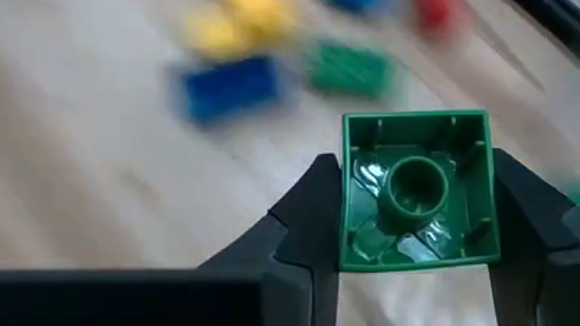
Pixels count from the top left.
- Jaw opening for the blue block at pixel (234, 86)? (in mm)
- about 30 millimeters
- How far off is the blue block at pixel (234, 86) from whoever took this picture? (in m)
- about 0.277 meters
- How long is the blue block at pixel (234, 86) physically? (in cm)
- about 5.8 centimeters
